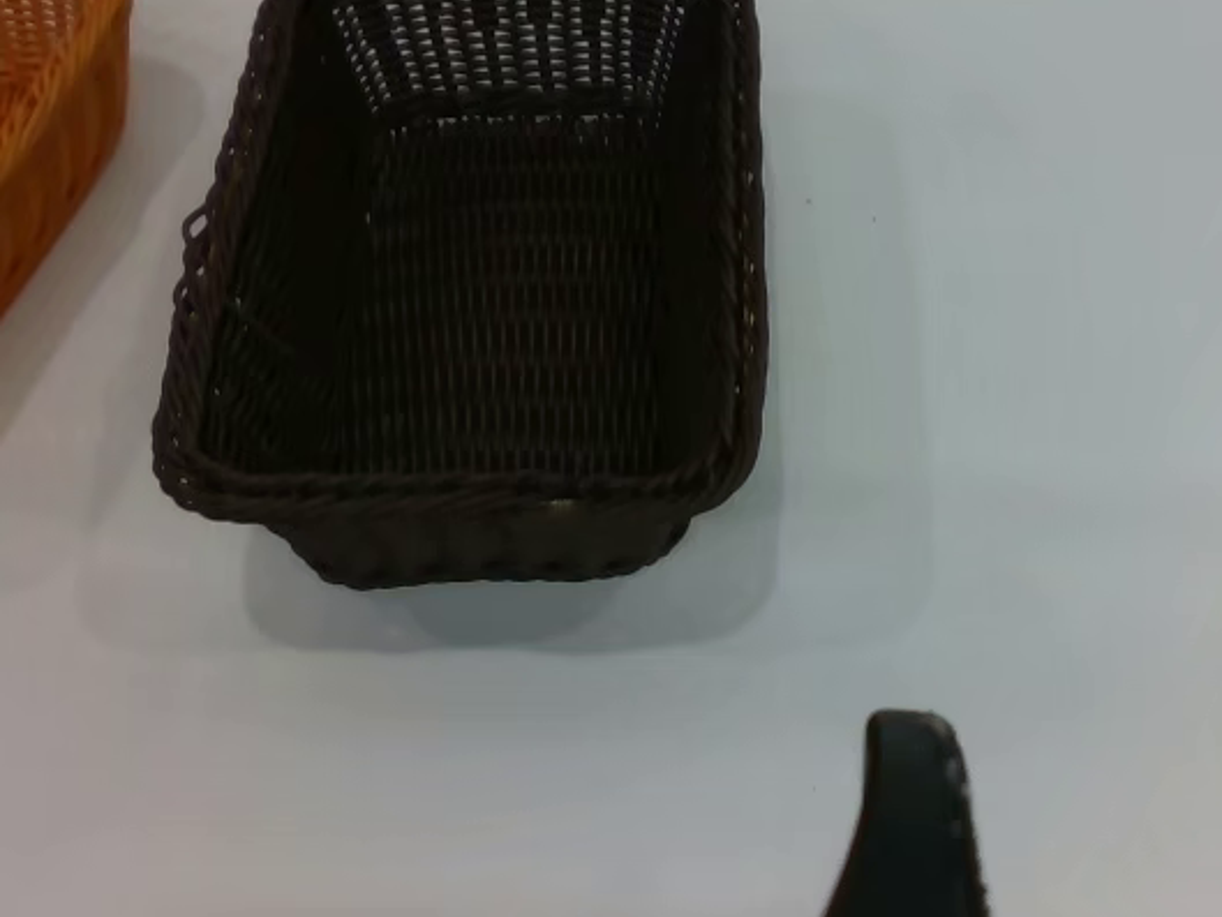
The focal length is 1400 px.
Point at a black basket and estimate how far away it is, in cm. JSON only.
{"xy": [463, 252], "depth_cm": 63.3}
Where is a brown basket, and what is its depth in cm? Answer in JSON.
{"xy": [47, 68], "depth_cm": 59.0}
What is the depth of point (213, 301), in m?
0.497
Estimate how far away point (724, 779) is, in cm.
51.1
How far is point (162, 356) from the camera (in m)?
0.610
